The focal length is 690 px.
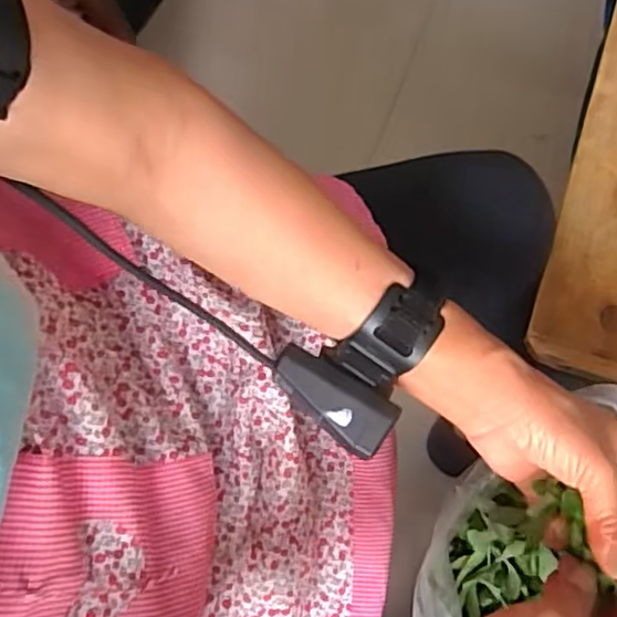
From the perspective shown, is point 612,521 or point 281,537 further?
point 281,537

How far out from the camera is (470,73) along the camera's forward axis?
5.053 ft

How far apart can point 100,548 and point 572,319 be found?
1.192ft

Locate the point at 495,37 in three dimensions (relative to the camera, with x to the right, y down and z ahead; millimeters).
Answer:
(441, -626, 1529)

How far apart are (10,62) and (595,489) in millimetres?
315

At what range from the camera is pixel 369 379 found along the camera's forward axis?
0.36 meters

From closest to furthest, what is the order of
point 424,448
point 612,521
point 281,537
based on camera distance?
point 612,521
point 281,537
point 424,448

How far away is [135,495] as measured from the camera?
0.38 m

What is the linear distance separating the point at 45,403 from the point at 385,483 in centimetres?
20.9

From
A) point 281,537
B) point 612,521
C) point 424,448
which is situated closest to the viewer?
point 612,521

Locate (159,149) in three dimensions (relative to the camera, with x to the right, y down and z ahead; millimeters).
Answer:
(-60, -69, 320)

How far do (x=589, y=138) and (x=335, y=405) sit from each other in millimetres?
371

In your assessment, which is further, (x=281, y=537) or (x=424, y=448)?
(x=424, y=448)

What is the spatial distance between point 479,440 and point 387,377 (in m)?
0.06

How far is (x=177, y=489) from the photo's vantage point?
39.8 cm

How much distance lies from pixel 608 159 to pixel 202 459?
413mm

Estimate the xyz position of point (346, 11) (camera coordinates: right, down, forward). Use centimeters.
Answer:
(9.9, -64.6, 151.5)

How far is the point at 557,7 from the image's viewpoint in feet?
4.87

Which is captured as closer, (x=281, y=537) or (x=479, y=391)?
(x=479, y=391)

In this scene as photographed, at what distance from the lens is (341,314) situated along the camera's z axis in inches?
13.96

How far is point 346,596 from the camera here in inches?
17.63

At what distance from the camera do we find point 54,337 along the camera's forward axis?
0.36 metres

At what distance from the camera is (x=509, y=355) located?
13.76 inches
